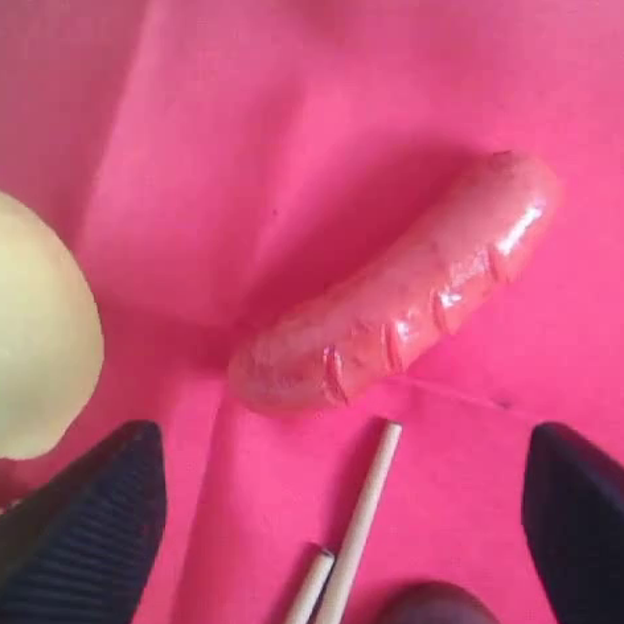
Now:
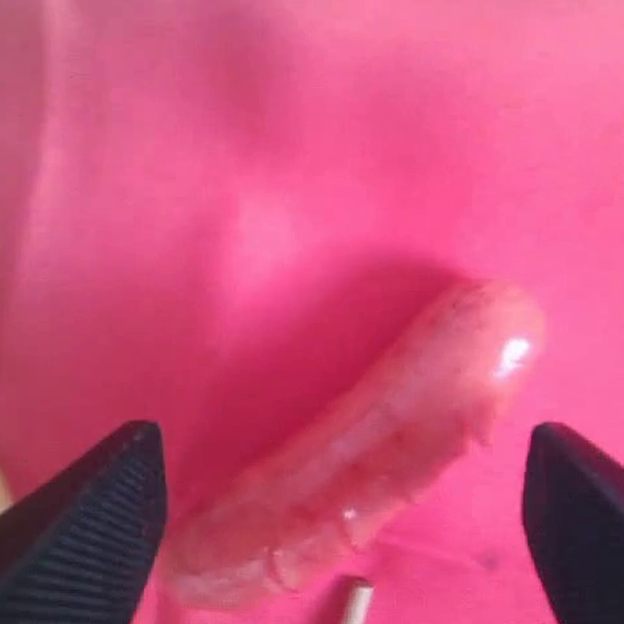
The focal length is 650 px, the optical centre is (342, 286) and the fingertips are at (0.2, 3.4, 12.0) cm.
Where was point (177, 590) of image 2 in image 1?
[245, 393]
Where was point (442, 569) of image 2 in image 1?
[464, 410]
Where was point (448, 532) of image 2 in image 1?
[472, 377]
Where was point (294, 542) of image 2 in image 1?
[351, 351]
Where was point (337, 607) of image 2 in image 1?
[371, 444]
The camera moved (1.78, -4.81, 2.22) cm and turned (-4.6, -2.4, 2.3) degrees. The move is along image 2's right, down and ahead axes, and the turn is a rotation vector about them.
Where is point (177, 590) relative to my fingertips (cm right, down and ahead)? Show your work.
Same point in image 1: (245, 393)
Lens distortion: small
Without the rotation = (245, 393) rotated by (4.6, 2.4, -2.3) degrees = (277, 343)
Parallax in y = 343 - 590 = -247 px
Pixels from centre = 343 - 286 = 57 px
Depth = (focal length * move down - pixels from centre * move ahead) / parallax = (650 * (-4.81) - 57 * 2.22) / (-247) = (-3126.5 - 126.54) / (-247) = -3253.04 / (-247) = 13.2 cm
Right of the camera = (x - centre x) * depth / focal length = (177 - 342) * 13.2 / 650 = -3.4 cm
Down from the camera = (y - centre y) * depth / focal length = (590 - 286) * 13.2 / 650 = 6.2 cm
Offset = (right, down, depth) - fingertips = (-3.4, 6.2, 13.2) - (0.2, 3.4, 12.0) = (-3.6, 2.8, 1.2) cm
Between the fingers? no
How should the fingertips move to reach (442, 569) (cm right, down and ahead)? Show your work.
Same point in image 1: (464, 410)
Lens distortion: small
Without the rotation = (464, 410) rotated by (4.6, 2.4, -2.3) degrees = (495, 352)
Parallax in y = 352 - 569 = -217 px
Pixels from centre = 352 - 286 = 66 px
Depth = (focal length * move down - pixels from centre * move ahead) / parallax = (650 * (-4.81) - 66 * 2.22) / (-217) = (-3126.5 - 146.52) / (-217) = -3273.02 / (-217) = 15.1 cm
Right of the camera = (x - centre x) * depth / focal length = (442 - 342) * 15.1 / 650 = 2.3 cm
Down from the camera = (y - centre y) * depth / focal length = (569 - 286) * 15.1 / 650 = 6.6 cm
Offset = (right, down, depth) - fingertips = (2.3, 6.6, 15.1) - (0.2, 3.4, 12.0) = (2.1, 3.2, 3.1) cm
Between the fingers? no
